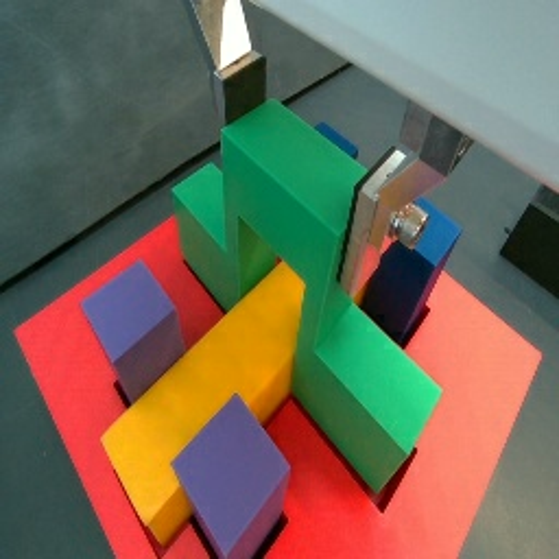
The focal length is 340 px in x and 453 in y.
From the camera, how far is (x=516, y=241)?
31.0cm

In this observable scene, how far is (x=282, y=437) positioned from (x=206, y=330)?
66 millimetres

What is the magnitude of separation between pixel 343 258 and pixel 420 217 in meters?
0.03

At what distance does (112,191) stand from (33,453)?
0.18m

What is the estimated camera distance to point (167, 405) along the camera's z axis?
0.15 meters

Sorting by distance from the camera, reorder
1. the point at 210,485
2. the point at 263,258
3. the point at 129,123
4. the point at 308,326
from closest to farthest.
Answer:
the point at 210,485
the point at 308,326
the point at 263,258
the point at 129,123

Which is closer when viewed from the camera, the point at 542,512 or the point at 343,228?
the point at 343,228

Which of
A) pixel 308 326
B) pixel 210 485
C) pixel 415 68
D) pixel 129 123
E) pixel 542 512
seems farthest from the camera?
pixel 129 123

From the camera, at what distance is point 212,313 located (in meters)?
0.21

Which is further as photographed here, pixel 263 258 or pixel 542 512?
pixel 542 512

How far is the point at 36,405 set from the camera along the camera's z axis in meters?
0.23

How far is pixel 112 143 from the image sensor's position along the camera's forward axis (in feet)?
1.04

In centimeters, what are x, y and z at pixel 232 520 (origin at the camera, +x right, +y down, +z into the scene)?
(-1.3, 5.7, 10.8)

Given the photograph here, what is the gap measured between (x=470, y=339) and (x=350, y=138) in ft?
0.83

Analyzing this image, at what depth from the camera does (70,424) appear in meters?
0.17

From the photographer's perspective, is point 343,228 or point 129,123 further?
point 129,123

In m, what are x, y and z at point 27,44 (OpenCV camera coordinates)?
(-0.203, -0.147, 0.281)

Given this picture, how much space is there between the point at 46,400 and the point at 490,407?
0.797 ft

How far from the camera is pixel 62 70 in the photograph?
0.29m

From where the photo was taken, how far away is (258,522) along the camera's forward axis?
12.1 cm

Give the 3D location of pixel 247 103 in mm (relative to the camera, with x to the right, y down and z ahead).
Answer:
(-11, -57, 145)

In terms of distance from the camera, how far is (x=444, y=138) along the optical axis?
0.09 m

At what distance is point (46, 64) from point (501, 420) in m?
0.39
